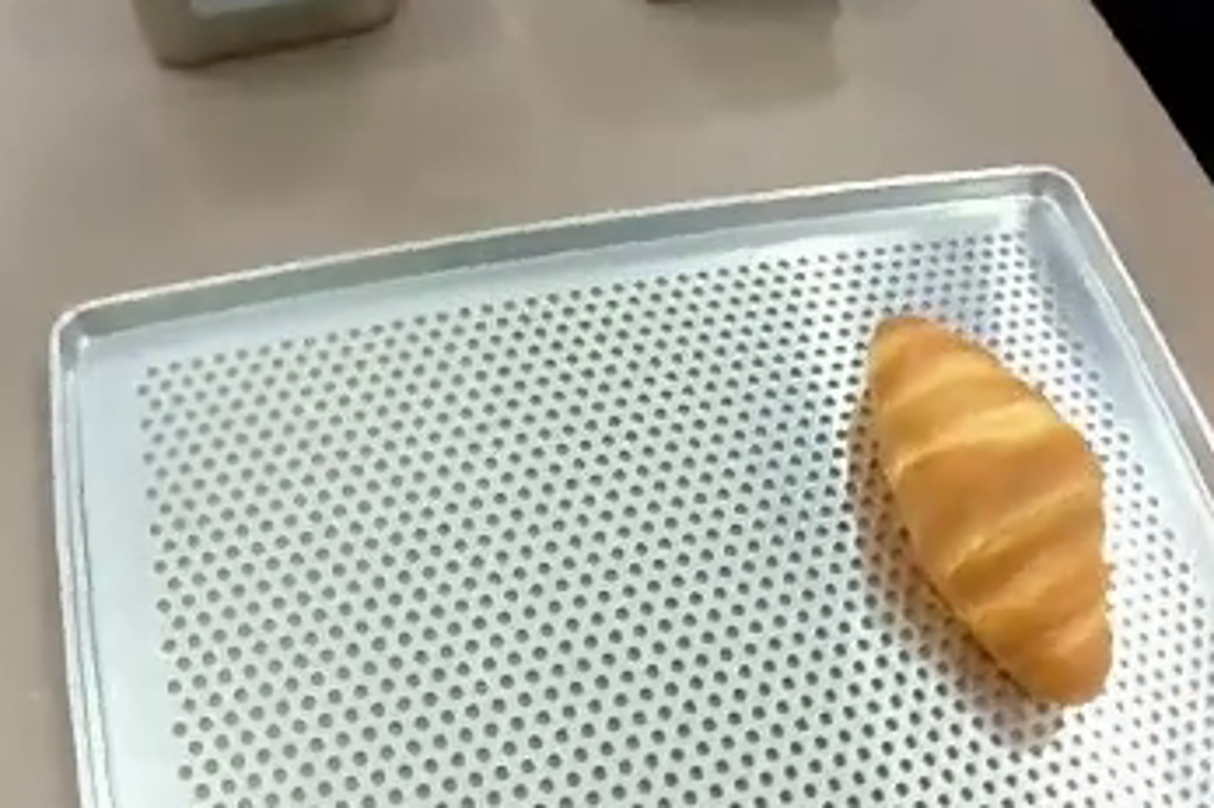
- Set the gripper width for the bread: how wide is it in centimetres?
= 6.8
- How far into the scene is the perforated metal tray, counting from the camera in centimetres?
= 38.1
